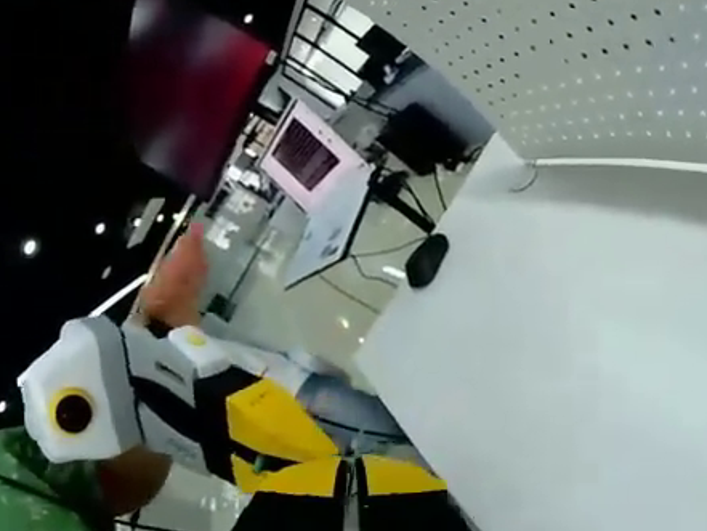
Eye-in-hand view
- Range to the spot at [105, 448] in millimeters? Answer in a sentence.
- The range from the camera to the spot at [105, 448] is 131 millimeters.
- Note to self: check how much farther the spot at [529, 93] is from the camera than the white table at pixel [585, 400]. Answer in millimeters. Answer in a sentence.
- The depth of the spot at [529, 93] exceeds that of the white table at pixel [585, 400] by 107 millimeters.
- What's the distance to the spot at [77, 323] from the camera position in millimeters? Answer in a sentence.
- The spot at [77, 323] sits 133 millimeters from the camera.
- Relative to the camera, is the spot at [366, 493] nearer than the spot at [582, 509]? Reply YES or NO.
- YES
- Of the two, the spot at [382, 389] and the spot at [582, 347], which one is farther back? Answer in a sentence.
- Comparing the spot at [382, 389] with the spot at [582, 347], the object at greater depth is the spot at [382, 389].
